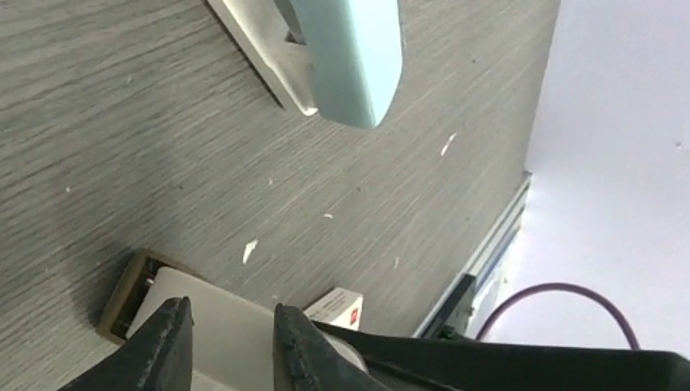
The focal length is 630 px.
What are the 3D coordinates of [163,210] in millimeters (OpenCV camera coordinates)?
(-55, 4, 185)

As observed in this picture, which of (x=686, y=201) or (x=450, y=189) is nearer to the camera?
(x=450, y=189)

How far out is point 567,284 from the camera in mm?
796

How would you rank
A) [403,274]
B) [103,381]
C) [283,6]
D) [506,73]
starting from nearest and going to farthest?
[103,381] → [283,6] → [403,274] → [506,73]

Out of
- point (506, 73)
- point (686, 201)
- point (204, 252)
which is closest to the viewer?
point (204, 252)

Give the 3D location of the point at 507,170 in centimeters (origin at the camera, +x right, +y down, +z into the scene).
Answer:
(15.4, -2.3, 65.2)

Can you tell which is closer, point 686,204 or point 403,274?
point 403,274

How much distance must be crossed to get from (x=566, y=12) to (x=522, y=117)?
11.5 centimetres

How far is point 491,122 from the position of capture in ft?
1.758

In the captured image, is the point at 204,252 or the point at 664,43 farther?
the point at 664,43

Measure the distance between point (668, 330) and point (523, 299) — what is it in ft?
0.507

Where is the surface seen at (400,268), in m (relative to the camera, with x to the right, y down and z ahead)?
(0.035, 0.048, 0.423)

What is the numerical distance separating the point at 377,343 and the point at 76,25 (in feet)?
0.393

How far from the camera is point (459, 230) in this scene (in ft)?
1.795

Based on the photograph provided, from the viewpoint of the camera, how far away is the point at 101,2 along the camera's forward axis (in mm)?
146

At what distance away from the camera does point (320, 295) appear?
1.025ft

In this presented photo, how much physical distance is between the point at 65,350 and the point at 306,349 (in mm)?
89

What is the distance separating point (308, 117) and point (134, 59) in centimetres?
10.3

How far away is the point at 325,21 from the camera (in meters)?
0.165

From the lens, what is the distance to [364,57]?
0.181 metres

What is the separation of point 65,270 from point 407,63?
22.7 cm

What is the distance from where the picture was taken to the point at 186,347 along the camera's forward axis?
0.124 m

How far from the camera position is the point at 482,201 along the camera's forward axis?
1.935ft
